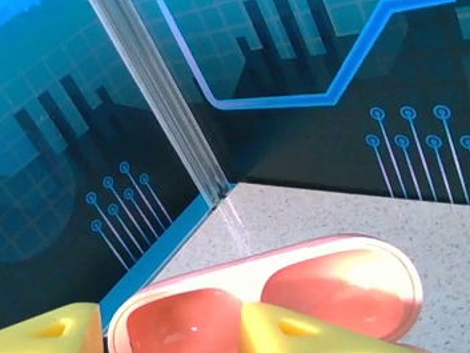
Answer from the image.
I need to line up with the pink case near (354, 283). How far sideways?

0.035 meters right.

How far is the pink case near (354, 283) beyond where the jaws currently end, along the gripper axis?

0.009 meters.

